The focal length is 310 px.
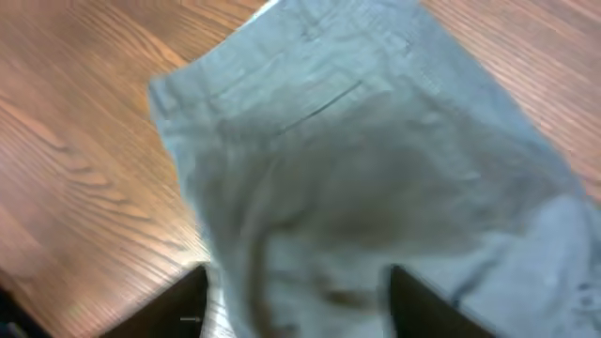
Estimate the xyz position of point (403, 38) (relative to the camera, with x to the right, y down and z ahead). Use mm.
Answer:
(92, -113, 265)

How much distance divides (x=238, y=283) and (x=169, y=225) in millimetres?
95

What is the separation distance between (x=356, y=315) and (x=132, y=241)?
0.25 meters

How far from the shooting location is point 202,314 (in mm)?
83

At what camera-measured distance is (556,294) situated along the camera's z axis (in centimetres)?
25.1

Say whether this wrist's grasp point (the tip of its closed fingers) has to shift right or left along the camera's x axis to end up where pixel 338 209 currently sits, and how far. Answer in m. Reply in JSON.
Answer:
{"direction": "right", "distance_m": 0.039}

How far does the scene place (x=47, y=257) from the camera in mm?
361

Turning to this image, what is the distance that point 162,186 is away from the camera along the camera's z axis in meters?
0.32

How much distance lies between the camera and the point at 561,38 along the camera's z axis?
24.0cm

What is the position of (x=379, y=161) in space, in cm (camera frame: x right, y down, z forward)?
(7.4, -0.5, 27.4)

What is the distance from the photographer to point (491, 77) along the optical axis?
0.827 feet

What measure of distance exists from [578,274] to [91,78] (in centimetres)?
50.2

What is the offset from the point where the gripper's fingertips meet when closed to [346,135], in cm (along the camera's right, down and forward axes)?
(4.5, -6.4, 18.4)

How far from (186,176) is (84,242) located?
0.15 metres

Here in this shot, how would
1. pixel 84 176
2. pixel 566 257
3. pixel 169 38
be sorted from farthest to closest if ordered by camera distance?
pixel 84 176 > pixel 169 38 > pixel 566 257

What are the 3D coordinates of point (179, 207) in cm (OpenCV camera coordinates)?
(-12.4, 4.1, 32.0)

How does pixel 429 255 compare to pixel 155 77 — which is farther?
pixel 155 77

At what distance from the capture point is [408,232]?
0.28 meters

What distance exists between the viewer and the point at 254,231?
305 millimetres

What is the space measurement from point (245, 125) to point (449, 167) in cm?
19.0

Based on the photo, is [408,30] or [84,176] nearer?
[408,30]

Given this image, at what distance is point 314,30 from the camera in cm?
28.1

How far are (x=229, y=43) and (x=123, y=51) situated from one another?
0.402 ft

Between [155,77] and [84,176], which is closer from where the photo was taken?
[155,77]

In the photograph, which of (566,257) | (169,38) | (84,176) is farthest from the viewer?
(84,176)

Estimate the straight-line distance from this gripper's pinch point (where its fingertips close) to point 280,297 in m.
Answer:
0.23

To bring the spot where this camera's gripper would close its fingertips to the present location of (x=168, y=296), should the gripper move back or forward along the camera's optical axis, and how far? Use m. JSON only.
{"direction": "back", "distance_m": 0.026}
